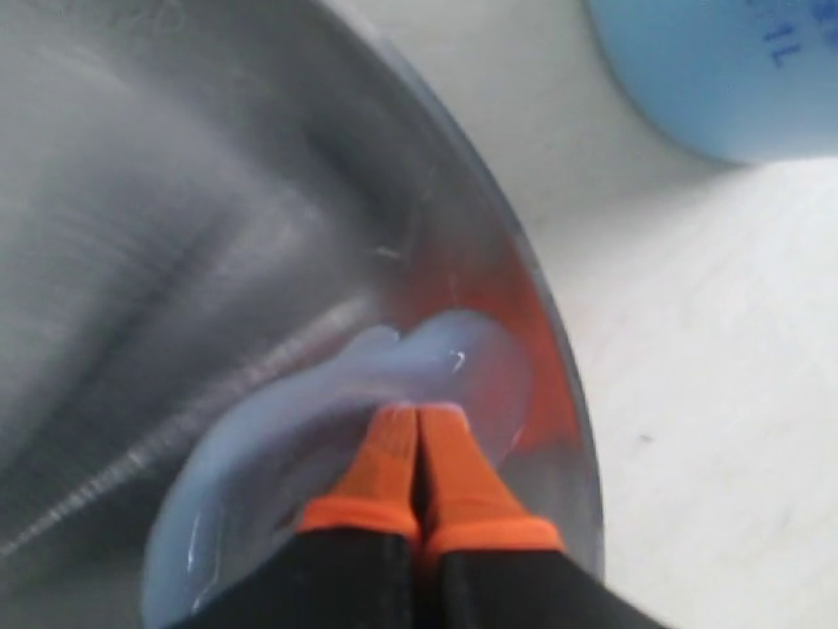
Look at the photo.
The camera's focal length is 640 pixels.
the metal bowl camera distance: 0.106 metres
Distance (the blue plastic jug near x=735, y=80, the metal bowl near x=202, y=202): 0.090 metres
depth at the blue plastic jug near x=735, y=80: 0.108 metres
